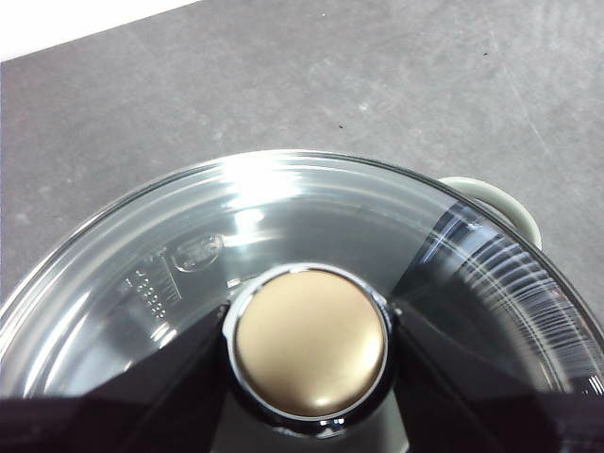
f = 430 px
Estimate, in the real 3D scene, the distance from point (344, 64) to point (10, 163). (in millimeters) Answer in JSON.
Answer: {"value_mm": 348}
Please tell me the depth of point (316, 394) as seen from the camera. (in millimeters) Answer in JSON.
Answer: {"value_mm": 95}
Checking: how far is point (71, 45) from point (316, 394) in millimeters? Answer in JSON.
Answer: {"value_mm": 539}
